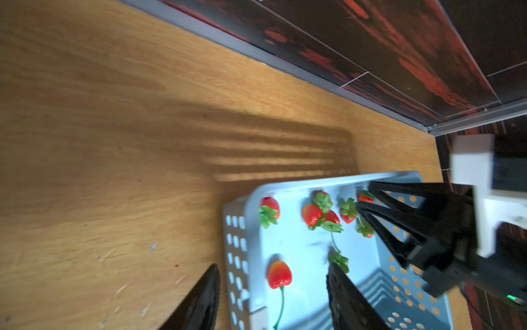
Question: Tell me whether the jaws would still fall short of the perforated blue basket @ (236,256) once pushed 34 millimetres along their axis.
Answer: Yep

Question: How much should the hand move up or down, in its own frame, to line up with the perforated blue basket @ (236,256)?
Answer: Down 49 millimetres

